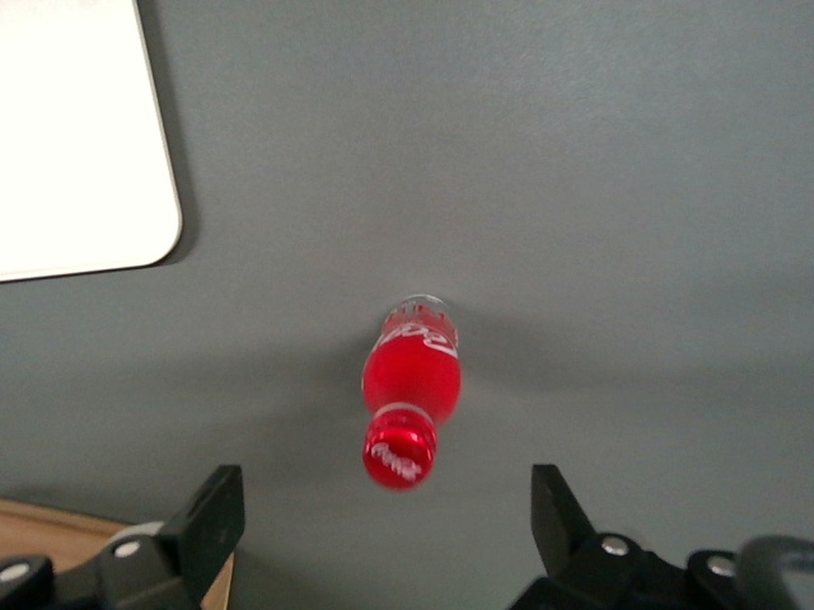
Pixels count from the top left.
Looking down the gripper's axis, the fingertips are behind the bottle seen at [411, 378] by 6cm.
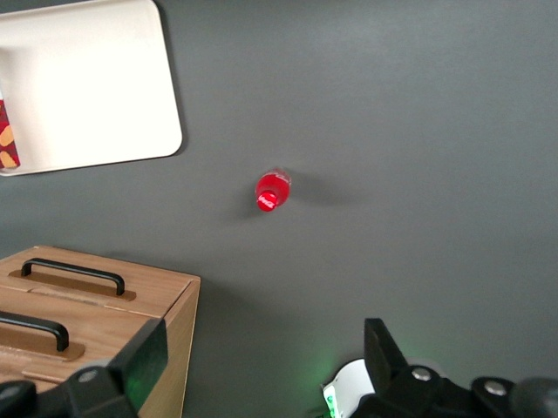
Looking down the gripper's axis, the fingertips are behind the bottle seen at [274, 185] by 34cm.
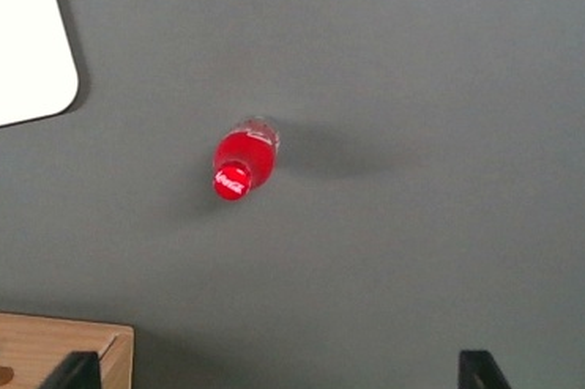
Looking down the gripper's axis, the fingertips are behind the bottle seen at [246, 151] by 36cm.
